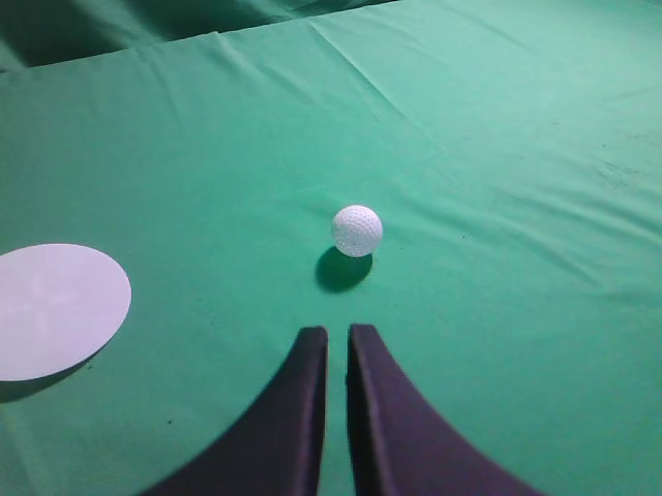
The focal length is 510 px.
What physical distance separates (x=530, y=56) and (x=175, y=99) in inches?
17.20

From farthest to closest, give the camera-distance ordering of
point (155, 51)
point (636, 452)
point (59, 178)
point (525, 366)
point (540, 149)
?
1. point (155, 51)
2. point (540, 149)
3. point (59, 178)
4. point (525, 366)
5. point (636, 452)

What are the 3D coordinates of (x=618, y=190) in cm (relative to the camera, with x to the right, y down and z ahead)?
(25.5, -3.6, 45.6)

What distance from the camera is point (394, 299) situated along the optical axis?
36.8 cm

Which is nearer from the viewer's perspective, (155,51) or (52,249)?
(52,249)

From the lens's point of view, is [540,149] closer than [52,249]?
No

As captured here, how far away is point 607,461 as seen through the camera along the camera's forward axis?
0.288 m

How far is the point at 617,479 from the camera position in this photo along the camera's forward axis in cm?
28.1

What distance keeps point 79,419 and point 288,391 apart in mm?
272

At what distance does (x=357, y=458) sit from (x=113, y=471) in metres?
0.237

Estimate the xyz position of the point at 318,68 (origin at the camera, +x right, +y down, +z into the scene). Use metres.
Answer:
(-0.016, -0.198, 0.621)

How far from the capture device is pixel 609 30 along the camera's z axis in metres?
0.703

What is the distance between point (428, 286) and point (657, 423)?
0.159 metres

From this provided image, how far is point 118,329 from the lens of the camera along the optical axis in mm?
349

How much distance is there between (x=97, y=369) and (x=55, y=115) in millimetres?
334

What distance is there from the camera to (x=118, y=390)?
317 millimetres

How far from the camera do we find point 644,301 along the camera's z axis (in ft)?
1.208

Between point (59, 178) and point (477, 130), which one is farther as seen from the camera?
point (477, 130)

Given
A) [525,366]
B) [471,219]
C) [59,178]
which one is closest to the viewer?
[525,366]

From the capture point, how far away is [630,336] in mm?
347

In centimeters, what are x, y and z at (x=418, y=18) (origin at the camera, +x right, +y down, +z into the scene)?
(12.5, -30.5, 73.2)

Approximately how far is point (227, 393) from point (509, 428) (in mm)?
170

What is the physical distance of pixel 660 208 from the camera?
44.0cm
